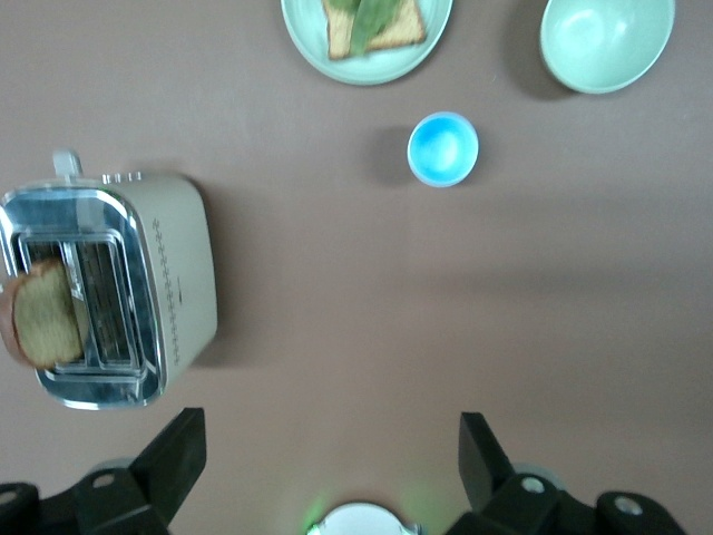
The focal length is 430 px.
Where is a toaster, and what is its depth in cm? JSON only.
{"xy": [127, 233], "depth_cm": 42.5}
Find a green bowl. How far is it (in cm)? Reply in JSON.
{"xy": [599, 45], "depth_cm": 50.1}
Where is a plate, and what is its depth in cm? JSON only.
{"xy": [305, 19], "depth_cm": 51.3}
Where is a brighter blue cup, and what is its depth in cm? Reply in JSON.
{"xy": [443, 145], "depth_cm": 53.9}
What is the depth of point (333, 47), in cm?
51.0
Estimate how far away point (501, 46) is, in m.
0.520
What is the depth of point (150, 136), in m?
0.574
